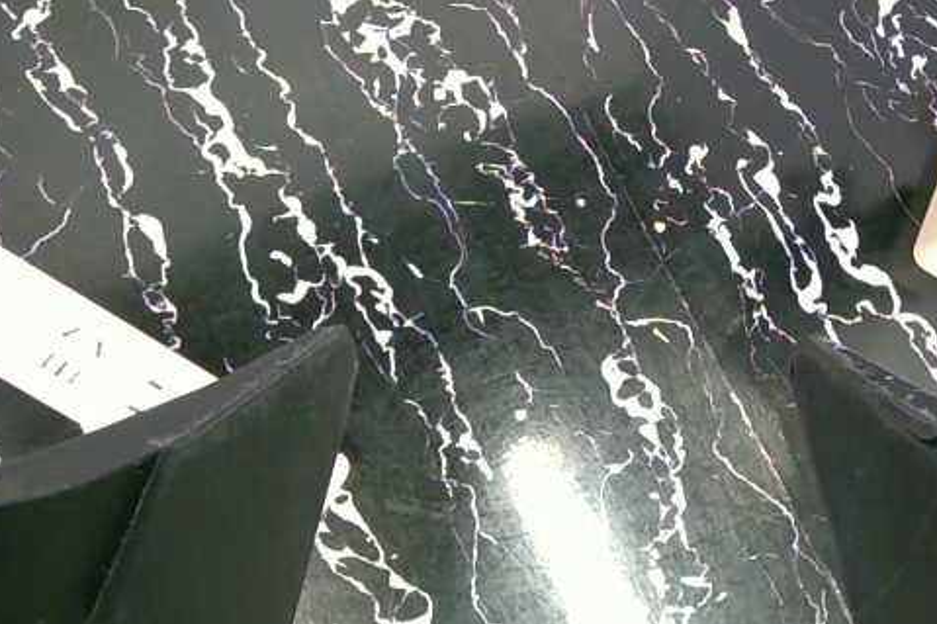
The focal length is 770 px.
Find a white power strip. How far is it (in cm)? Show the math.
Pixel: (26, 327)
Endpoints: (29, 394), (86, 300)
Apparent size = √((86 - 29)² + (394 - 300)²) = 110 px
Real size ≈ 4.4 cm
Depth = focal length × real size / apparent size = 770 × 4.4 / 110 = 30.8 cm
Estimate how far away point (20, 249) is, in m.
0.371
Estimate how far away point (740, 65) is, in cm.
49.7
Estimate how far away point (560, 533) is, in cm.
38.9
